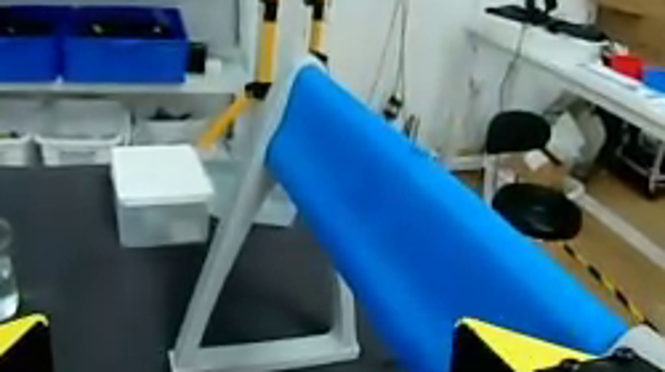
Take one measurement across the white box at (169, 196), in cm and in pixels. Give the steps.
Physical size ≈ 10.3 cm
Edge pixels: (115, 196), (211, 196)
Apparent size = 211 - 115 = 96 px
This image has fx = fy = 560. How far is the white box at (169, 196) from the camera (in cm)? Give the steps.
Distance = focal length × physical size / apparent size = 560 × 10.3 / 96 = 60.1 cm
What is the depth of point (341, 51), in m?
2.606
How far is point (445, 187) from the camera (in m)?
0.209
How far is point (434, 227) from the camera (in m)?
0.202
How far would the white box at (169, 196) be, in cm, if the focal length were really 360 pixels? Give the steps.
Distance = focal length × physical size / apparent size = 360 × 10.3 / 96 = 38.6 cm
